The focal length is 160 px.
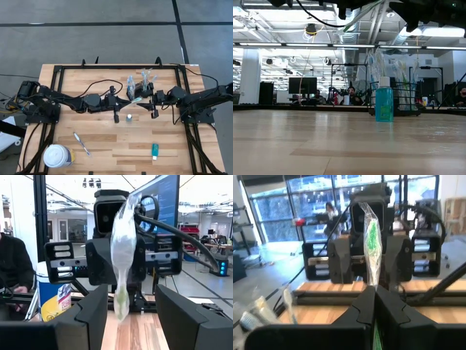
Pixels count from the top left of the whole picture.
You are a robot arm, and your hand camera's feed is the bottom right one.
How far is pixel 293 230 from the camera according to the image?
4794mm

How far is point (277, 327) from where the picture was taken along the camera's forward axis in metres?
0.036

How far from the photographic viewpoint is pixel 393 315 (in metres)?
0.064

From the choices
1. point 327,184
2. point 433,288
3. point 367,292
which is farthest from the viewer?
point 327,184

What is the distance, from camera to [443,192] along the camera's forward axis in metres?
3.631

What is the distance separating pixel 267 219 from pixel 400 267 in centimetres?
544.1

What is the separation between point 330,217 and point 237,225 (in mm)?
2040

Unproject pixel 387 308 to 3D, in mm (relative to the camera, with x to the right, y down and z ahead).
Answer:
(18, 22, 72)

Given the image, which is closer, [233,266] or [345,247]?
[345,247]

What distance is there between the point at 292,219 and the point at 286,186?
966mm

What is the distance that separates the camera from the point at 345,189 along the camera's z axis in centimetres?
412.1

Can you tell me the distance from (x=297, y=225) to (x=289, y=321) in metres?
3.968

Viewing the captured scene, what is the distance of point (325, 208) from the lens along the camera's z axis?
4.261 metres

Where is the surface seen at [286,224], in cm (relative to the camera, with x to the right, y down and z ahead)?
(-185.8, -112.5, 478.1)

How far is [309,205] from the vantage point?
446.2 cm

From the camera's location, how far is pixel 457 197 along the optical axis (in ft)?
11.789

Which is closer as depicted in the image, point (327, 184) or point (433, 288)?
point (433, 288)

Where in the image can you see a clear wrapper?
(371,248)
